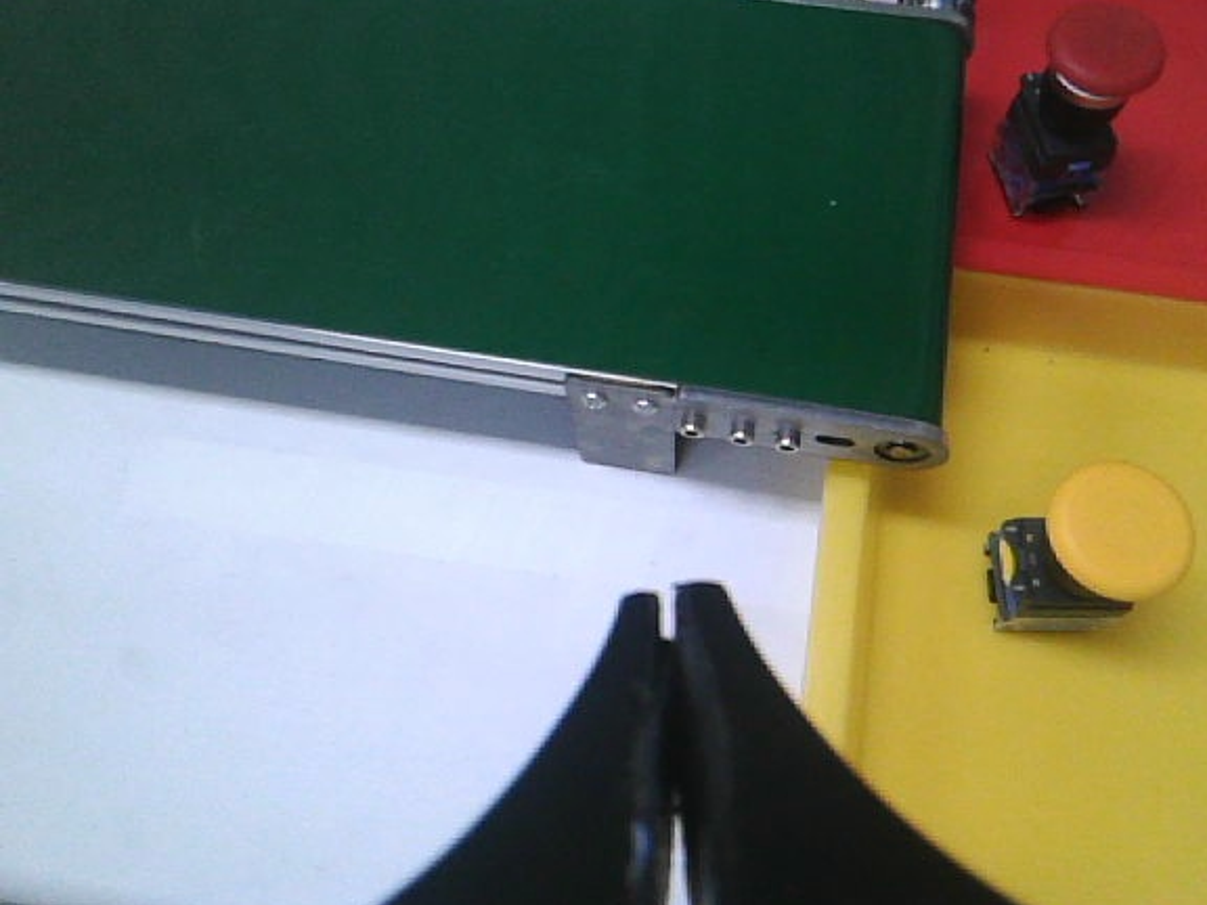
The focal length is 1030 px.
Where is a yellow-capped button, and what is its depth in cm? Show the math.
Position in the image: (1120, 526)
Opposite edges: (1074, 577), (1167, 484)
Apparent span = √((1167 - 1074)² + (577 - 484)²) = 132 px
Physical span ≈ 3.7 cm
Depth = focal length × physical span / apparent span = 1030 × 3.7 / 132 = 28.9 cm
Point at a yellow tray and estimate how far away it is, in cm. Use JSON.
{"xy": [1143, 767], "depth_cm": 32.4}
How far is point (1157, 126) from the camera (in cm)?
42.3
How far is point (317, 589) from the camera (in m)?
0.35
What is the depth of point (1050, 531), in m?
0.28
